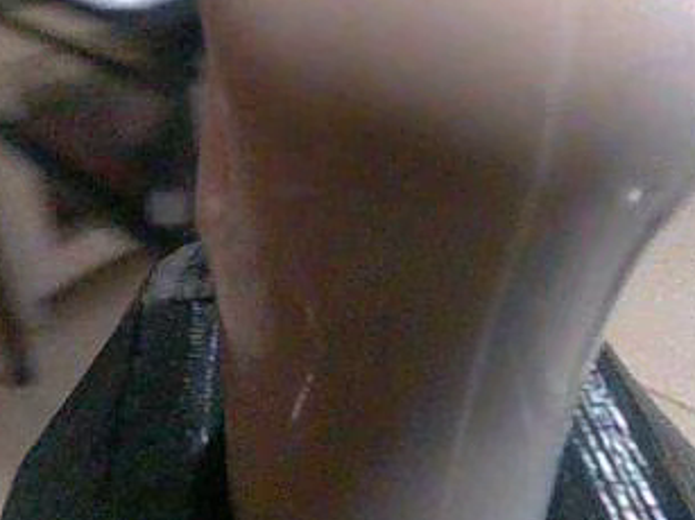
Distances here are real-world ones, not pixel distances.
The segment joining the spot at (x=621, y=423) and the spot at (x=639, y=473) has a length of 0.4 centimeters.
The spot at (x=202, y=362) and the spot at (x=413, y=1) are 2.9 centimeters apart.
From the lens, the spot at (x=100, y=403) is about 6.5 centimeters away.
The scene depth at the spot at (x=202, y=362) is 6.6 centimeters.
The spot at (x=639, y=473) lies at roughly 6.5 centimeters from the camera.
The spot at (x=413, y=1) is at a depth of 5.6 centimeters.
